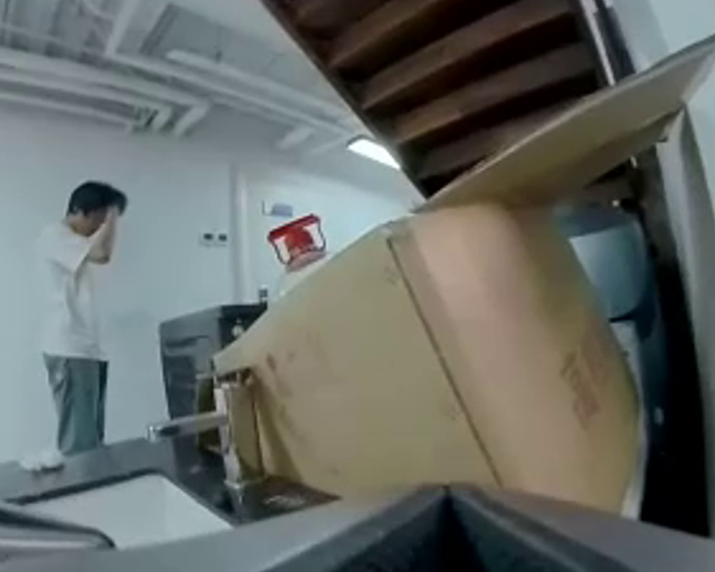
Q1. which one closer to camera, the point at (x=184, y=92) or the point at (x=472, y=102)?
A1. The point at (x=472, y=102)

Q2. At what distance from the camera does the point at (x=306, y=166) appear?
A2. 11.7 ft

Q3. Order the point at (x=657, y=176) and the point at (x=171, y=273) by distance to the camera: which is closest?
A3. The point at (x=657, y=176)

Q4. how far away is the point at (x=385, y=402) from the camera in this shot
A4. 1.2 ft

